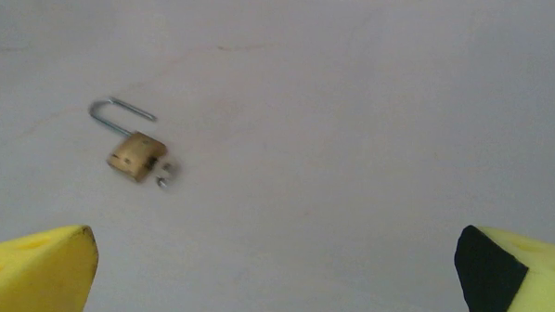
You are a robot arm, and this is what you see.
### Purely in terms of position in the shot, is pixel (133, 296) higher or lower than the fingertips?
Lower

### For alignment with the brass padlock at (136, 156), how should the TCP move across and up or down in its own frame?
Left: 3.6 inches and down: 2.3 inches

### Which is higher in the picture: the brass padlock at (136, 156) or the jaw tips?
The brass padlock at (136, 156)

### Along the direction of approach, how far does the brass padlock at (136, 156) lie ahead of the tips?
About 5.1 inches

